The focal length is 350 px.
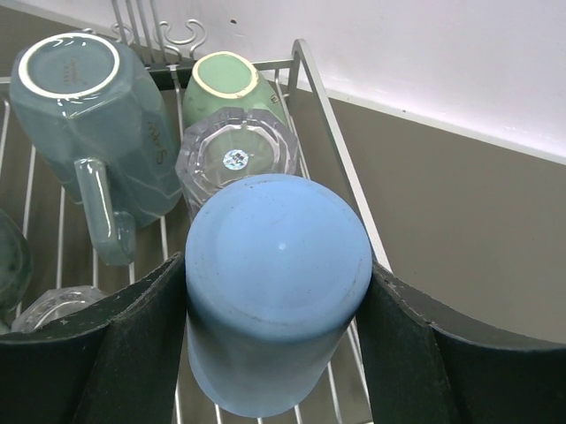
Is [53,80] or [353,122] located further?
[353,122]

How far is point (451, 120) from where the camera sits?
40.3 cm

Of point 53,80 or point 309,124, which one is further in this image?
point 309,124

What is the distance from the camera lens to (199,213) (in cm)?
11.6

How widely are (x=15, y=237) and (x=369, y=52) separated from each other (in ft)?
1.17

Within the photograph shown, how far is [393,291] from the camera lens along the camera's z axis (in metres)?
0.10

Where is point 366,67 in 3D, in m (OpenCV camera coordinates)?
(0.093, -0.165, 0.385)

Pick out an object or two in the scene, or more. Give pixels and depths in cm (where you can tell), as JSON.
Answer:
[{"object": "upside-down blue tumbler", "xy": [279, 283], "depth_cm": 10.2}, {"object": "clear glass", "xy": [234, 154]}, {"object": "mint-green mug", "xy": [225, 83], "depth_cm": 24.2}, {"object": "grey-teal mug", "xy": [88, 97], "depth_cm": 16.7}]

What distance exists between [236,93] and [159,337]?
7.59 inches

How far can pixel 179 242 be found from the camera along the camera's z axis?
11.37 inches

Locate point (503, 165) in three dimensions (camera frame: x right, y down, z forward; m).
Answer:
(0.243, -0.055, 0.378)

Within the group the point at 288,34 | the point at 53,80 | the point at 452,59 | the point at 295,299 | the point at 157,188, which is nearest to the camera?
the point at 295,299

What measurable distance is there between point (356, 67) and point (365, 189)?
148 mm

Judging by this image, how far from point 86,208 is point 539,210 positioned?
41.1cm

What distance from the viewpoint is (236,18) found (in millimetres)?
377

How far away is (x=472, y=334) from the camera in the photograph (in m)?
0.07

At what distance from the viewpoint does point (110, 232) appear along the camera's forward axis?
0.633ft

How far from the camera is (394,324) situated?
0.08 meters
